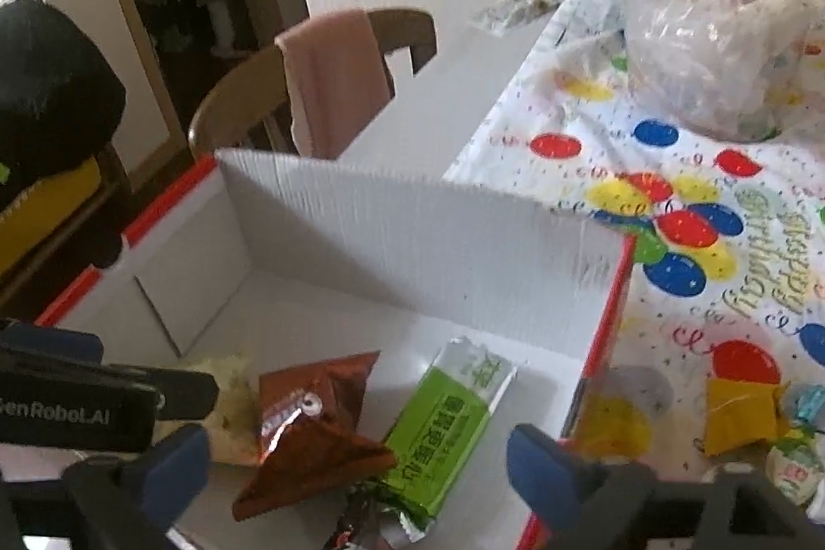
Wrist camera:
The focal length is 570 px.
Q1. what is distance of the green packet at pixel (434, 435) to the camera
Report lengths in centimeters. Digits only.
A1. 29.5

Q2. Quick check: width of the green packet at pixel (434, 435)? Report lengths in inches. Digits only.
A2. 1.7

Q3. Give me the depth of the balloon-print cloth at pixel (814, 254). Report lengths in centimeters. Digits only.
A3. 34.3

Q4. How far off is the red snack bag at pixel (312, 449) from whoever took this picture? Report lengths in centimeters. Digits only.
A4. 27.3

